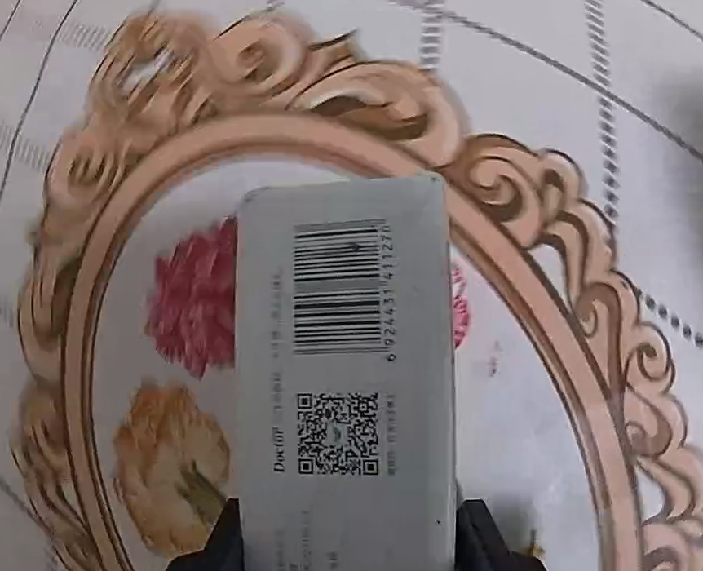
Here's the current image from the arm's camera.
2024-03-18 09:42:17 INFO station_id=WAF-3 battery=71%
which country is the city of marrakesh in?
marrakesh is in morocco.
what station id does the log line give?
WAF-3
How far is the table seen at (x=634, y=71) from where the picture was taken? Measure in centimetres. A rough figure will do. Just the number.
16
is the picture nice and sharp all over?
no, it's a bit soft and grainy, and parts of the background look blurred.
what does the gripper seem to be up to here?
it looks like it's holding or about to grab a pale box, though one frame can't show which.
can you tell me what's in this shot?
a pale box with a barcode and a qr code sits between two dark gripper jaws, above a cloth printed with flowers and an ornate frame.
